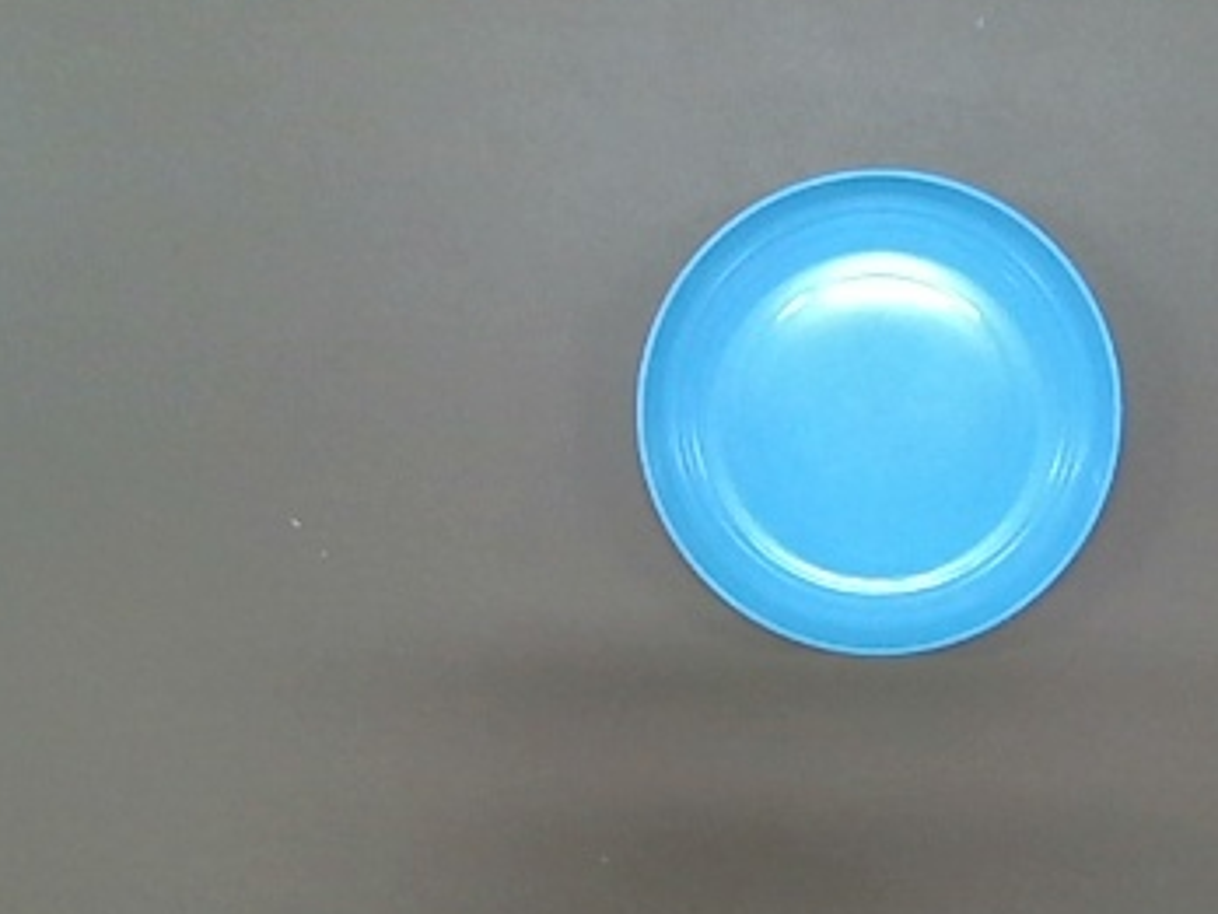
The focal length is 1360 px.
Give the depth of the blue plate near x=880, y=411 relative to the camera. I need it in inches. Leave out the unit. 22.4
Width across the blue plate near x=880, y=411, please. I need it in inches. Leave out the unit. 7.9
